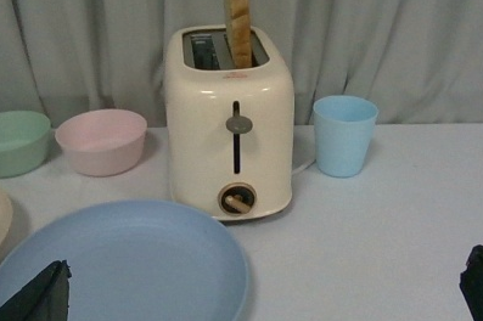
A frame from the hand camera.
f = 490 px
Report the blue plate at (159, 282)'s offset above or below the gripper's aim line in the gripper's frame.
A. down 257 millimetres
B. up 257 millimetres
A.
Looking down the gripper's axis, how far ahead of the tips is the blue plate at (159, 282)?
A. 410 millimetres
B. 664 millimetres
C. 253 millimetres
C.
